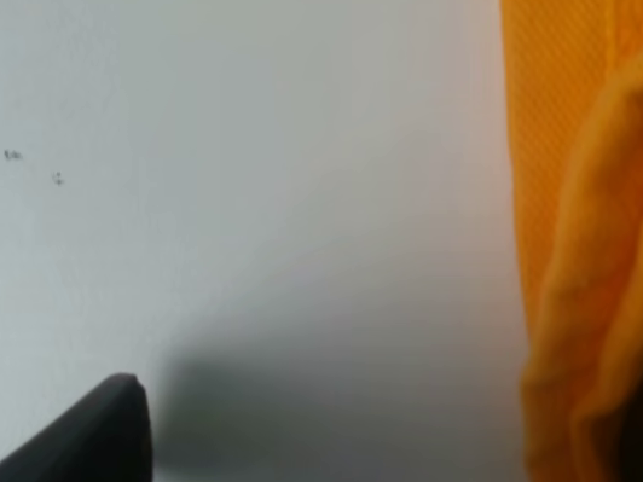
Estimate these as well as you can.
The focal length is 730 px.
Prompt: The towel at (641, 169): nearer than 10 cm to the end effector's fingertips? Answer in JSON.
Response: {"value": true}

